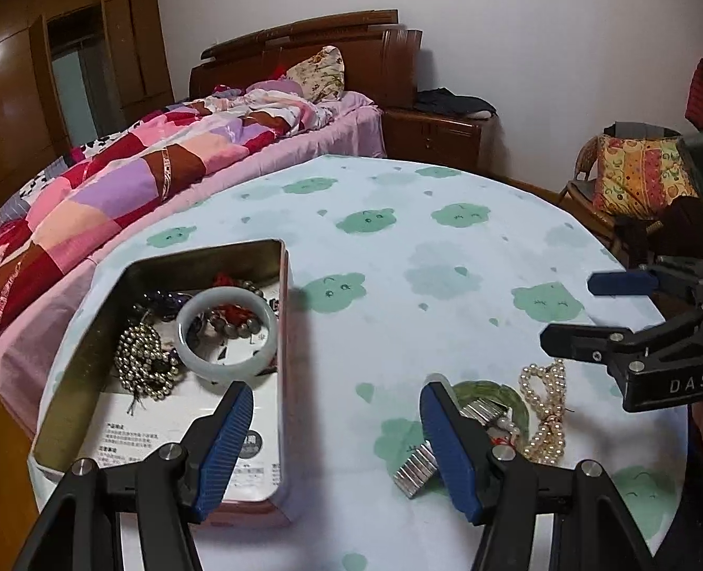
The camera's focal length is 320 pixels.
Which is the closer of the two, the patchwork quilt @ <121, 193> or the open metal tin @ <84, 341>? the open metal tin
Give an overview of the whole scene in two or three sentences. A table covered with a pale cloth patterned with green smiling clouds holds an open rectangular tin containing bead strings and a pale bangle, and to its right lie a green bangle, a silvery metal band and a pearl-like strand. Black grippers with blue pads reach in from the bottom and right edges. Behind the table are a bed with a colorful patchwork quilt, a wooden nightstand and a chair with a patterned cushion.
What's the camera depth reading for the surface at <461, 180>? 39.9cm
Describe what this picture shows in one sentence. Black gripper jaws with blue pads hover over a cloth-covered table holding an open tin of beaded jewelry and a bangle, with more jewelry lying beside it, in a bedroom.
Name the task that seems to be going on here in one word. Sorting
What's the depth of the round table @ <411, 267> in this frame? 27.7cm
